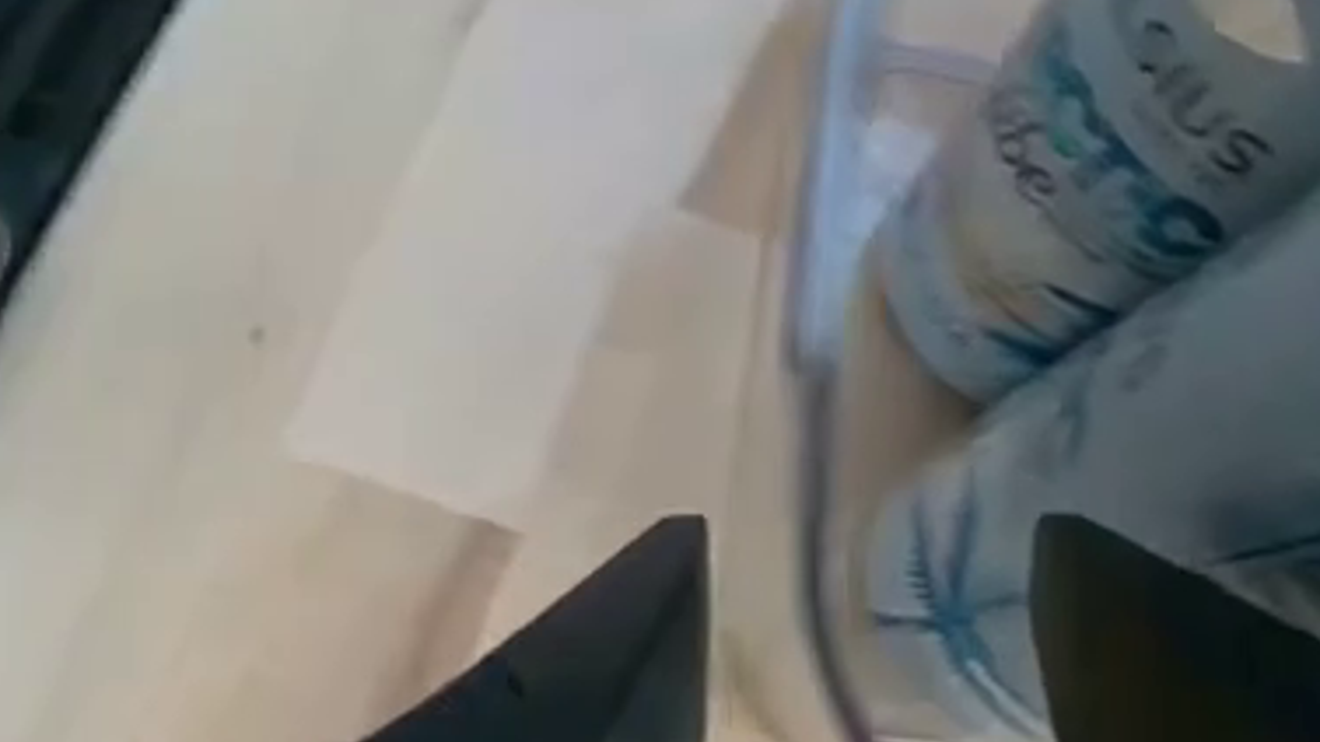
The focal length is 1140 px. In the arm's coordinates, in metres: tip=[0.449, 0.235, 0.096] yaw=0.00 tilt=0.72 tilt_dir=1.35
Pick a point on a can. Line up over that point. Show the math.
Can: at (1216, 19)
Going straight down, the gripper lands at: (730, 653)
Error right in the picture ≈ 0.031 m
Error up in the picture ≈ 0.052 m
Picture right, in the arm's axes = (cos(yaw), sin(yaw)) = (cos(0.00), sin(0.00)) = (1.000, 0.000)
Picture up, in the arm's axes = (-sin(yaw), cos(yaw)) = (0.000, 1.000)
Move = error right × picture right + error up × picture up = 0.031 × (1.000, 0.000) + 0.052 × (0.000, 1.000) = (0.031, 0.052) m
Target = tip + move = (0.449, 0.235) + (0.031, 0.052) = (0.480, 0.287) m
Length of the move = √(0.031² + 0.052²) = 0.061 m
Lined up already (within 0.02 m)? 0.061 ≥ 0.02, so no
